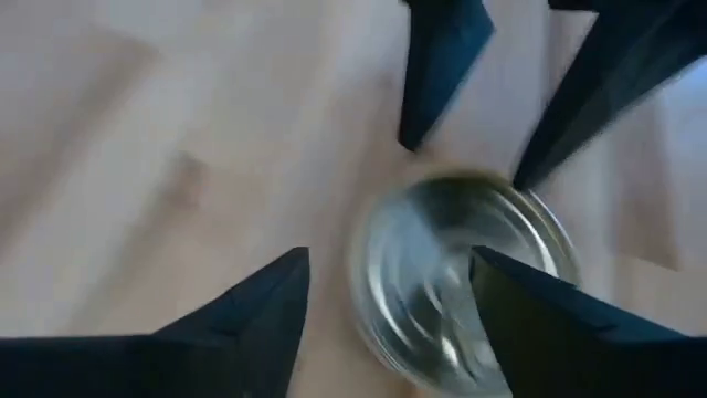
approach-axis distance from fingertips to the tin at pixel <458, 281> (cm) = 3
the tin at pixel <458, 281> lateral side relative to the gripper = right
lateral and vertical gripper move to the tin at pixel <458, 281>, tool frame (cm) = right by 3, down by 3
